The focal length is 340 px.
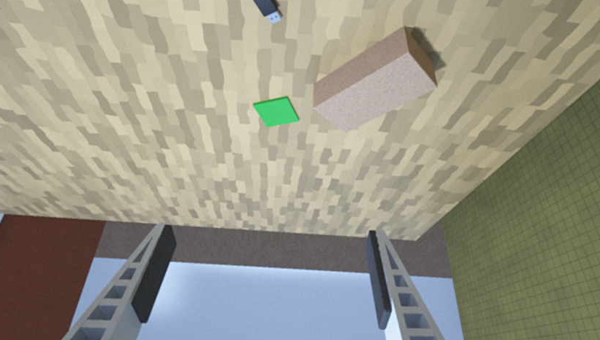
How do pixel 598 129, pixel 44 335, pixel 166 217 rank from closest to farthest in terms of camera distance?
pixel 598 129
pixel 166 217
pixel 44 335

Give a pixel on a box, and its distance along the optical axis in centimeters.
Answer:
[375,82], 39.4 centimeters

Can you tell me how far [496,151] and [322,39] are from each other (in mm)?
370

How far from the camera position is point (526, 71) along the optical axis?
0.43m

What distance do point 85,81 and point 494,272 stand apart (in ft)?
2.76

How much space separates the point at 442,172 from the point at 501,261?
266mm

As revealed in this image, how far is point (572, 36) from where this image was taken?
38.3 centimetres

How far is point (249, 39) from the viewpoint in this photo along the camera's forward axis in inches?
15.77

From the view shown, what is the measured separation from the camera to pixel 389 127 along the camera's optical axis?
20.95 inches

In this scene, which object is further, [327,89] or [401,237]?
[401,237]

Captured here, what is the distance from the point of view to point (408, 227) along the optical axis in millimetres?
876

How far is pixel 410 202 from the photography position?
754 millimetres

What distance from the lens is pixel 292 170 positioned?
0.65m

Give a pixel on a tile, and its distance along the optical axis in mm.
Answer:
[276, 111], 501 mm

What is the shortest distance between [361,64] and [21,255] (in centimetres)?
178.4

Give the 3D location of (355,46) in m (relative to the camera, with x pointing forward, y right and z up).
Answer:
(0.404, 0.065, 0.145)

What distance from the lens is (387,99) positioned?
41.7 centimetres

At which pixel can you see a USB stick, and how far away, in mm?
(268,7), 354 mm

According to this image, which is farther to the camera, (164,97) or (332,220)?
(332,220)

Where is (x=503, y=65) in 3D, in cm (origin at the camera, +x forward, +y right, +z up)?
(42.1, 24.8, 12.7)
